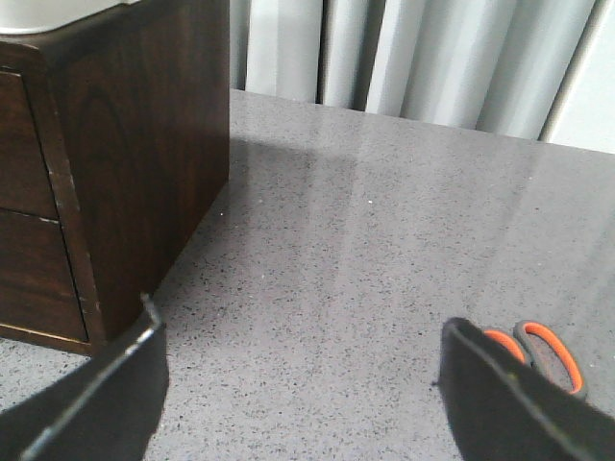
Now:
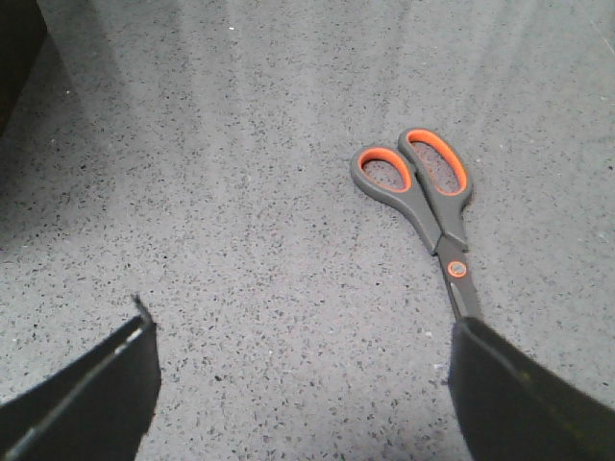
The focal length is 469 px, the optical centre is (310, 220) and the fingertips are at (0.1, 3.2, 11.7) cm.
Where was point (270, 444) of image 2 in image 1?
out of view
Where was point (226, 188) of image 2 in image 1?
[353, 334]
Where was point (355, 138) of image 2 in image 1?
[472, 317]
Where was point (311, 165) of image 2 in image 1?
[431, 332]
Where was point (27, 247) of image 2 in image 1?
[186, 346]
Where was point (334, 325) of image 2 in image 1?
out of view
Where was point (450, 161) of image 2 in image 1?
[564, 360]
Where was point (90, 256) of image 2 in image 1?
[234, 367]
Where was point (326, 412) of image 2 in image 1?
out of view
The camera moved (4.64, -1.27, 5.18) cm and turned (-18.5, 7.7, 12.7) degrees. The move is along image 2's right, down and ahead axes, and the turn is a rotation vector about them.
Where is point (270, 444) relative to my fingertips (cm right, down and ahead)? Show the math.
Same point in image 1: out of view, so can't triangulate
Depth ≈ 22.7 cm
Right of the camera = (x - centre x) · depth / focal length = (270 - 310) · 22.7 / 469 = -1.9 cm
Down from the camera = (y - centre y) · depth / focal length = (444 - 220) · 22.7 / 469 = 10.8 cm
Offset = (right, down, depth) - fingertips = (-1.9, 10.8, 22.7) - (0.1, 3.2, 11.7) = (-2.0, 7.6, 11.0) cm
Between the fingers? no
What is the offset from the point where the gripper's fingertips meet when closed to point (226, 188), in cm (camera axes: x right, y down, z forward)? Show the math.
Same point in image 1: (353, 334)
Lens distortion: small
With the camera's turn undone = (353, 334) rotated by (18.5, -7.7, -12.7) degrees = (296, 176)
Shift in x = 296 - 226 = 70 px
Pixels from centre = 296 - 310 = -14 px
Depth = (focal length · move right - pixels from centre · move ahead) / shift = (469 · 4.64 - (-14) · 5.18) / 70 = (2176.16 - (-72.52)) / 70 = 2248.68 / 70 = 32.1 cm
Right of the camera = (x - centre x) · depth / focal length = (226 - 310) · 32.1 / 469 = -5.7 cm
Down from the camera = (y - centre y) · depth / focal length = (188 - 220) · 32.1 / 469 = -2.2 cm
Offset = (right, down, depth) - fingertips = (-5.7, -2.2, 32.1) - (0.1, 3.2, 11.7) = (-5.8, -5.4, 20.4) cm
Between the fingers? no
